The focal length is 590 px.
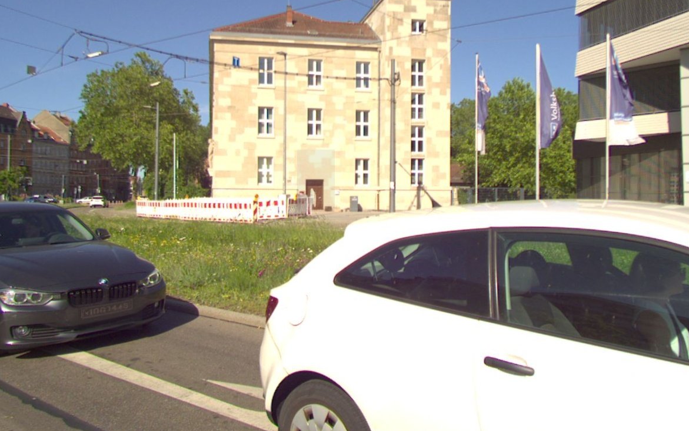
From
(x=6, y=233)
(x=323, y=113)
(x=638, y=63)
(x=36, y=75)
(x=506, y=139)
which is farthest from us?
(x=506, y=139)

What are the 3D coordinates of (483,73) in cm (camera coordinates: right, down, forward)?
(581, -581, 2481)

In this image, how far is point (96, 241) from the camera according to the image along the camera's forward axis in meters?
6.67

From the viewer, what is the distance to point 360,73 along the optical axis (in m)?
43.3

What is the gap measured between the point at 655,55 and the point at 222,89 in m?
26.6

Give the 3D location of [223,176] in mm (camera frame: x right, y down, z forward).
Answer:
(-8571, -2690, 41036)

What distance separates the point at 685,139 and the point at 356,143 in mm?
20950

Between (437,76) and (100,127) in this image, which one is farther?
(100,127)

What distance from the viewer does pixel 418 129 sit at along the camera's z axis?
141 ft

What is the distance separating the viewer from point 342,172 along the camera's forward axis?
4303cm

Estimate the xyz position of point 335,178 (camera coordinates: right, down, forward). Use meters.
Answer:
(-0.76, -2.67, 42.93)

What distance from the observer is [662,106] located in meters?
32.2

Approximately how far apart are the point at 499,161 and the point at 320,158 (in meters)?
33.9

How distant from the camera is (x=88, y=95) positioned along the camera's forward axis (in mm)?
62501

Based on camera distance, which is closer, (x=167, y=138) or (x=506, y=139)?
(x=167, y=138)

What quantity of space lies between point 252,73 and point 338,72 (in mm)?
6325

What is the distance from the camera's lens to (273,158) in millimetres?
41829

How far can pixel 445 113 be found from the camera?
43079 millimetres

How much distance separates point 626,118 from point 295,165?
24.5 meters

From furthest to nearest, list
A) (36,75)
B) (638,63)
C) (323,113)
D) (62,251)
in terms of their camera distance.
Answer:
(323,113)
(638,63)
(36,75)
(62,251)

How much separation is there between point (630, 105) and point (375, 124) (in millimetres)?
23150

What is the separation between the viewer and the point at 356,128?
4514cm
